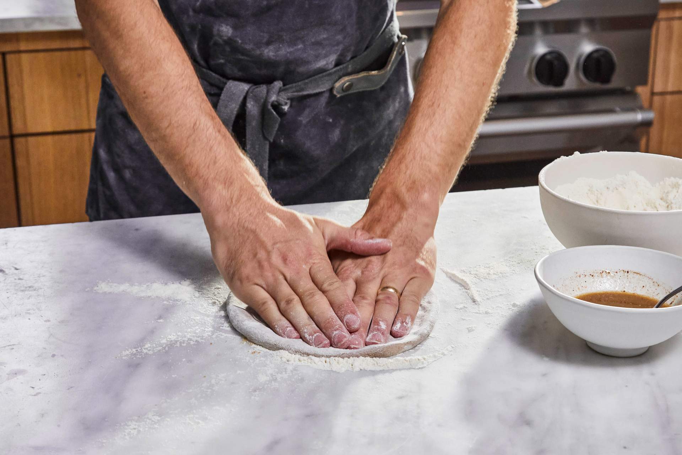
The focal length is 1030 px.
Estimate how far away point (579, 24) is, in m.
2.19
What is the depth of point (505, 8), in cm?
134.6
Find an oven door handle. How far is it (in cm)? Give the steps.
Location: (565, 123)
Edge pixels: (478, 131), (653, 116)
Size in pixels = √((653 − 478)² + (131 − 116)²) = 176 px
Real size ≈ 37.3 cm
Depth = focal length × real size ÷ size in pixels = 1030 × 37.3 ÷ 176 = 218.3 cm
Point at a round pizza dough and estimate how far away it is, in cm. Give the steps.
Location: (303, 348)
Edge pixels: (233, 326), (429, 332)
Size in pixels = √((429 − 233)² + (332 − 326)²) = 196 px
Real size ≈ 20.0 cm
Depth = focal length × real size ÷ size in pixels = 1030 × 20.0 ÷ 196 = 105.1 cm
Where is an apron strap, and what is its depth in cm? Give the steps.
Location: (280, 93)
Edge pixels: (223, 122), (403, 48)
Size in pixels = √((403 − 223)² + (122 − 48)²) = 195 px
Real size ≈ 27.1 cm
Depth = focal length × real size ÷ size in pixels = 1030 × 27.1 ÷ 195 = 143.1 cm
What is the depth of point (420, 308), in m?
1.11
